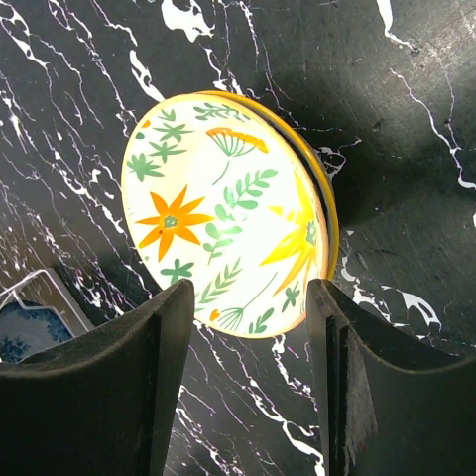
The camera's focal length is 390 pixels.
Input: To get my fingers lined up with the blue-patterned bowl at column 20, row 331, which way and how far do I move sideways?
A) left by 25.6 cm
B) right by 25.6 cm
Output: A)
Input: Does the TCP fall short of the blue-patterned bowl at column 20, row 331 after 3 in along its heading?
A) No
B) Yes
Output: B)
